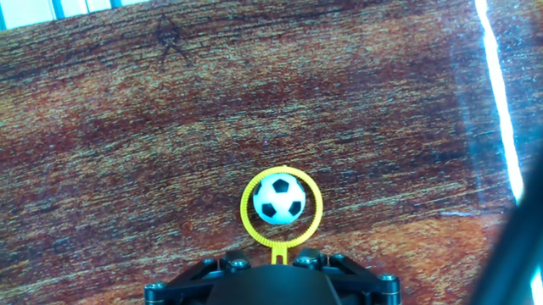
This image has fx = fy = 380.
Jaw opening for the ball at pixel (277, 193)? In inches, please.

roughly 1.3 in

